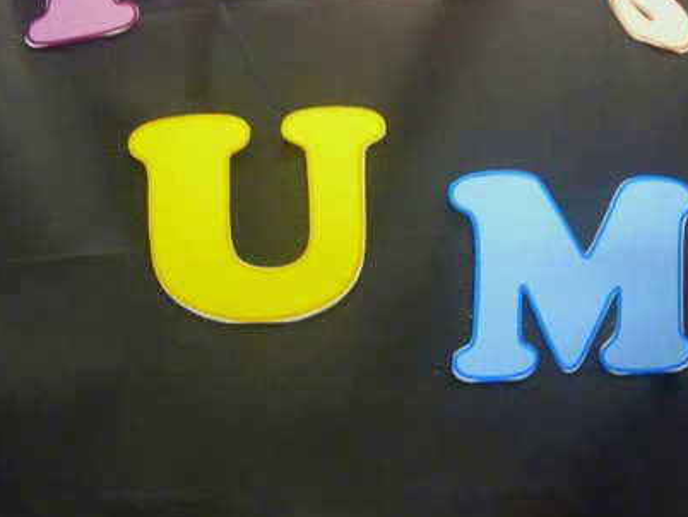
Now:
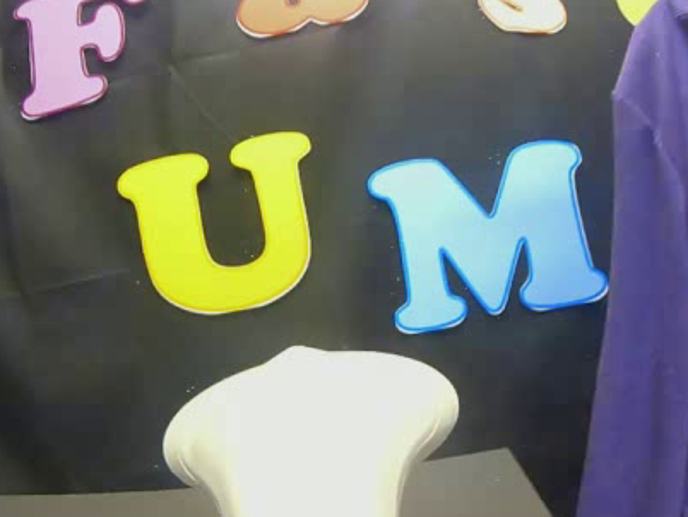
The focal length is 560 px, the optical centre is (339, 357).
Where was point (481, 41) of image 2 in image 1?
[602, 45]
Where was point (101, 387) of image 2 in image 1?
[73, 395]
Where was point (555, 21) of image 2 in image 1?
[683, 40]
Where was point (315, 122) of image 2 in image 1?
[394, 103]
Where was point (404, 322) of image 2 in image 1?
[462, 367]
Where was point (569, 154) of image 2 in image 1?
[684, 198]
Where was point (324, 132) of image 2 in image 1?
[403, 117]
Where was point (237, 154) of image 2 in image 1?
[290, 126]
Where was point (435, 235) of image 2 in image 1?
[518, 267]
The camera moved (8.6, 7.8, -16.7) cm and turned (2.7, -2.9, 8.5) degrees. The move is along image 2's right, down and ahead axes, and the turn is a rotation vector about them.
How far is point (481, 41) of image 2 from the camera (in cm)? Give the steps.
Same point in image 1: (602, 45)
Lens distortion: too large to triangulate
Estimated depth ≈ 78.7 cm
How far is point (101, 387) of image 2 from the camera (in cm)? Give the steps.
Same point in image 1: (73, 395)
Lens distortion: too large to triangulate
Estimated depth ≈ 84.0 cm
